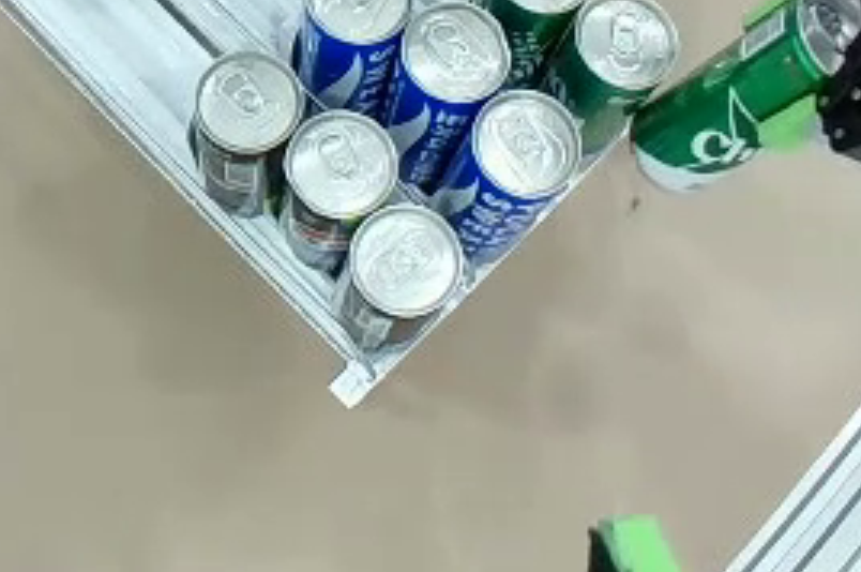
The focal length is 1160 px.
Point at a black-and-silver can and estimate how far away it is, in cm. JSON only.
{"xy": [252, 98], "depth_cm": 53.9}
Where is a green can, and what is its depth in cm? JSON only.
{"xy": [621, 49], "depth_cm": 53.4}
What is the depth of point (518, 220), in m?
0.55
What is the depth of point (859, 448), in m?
0.62
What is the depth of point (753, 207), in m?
0.66
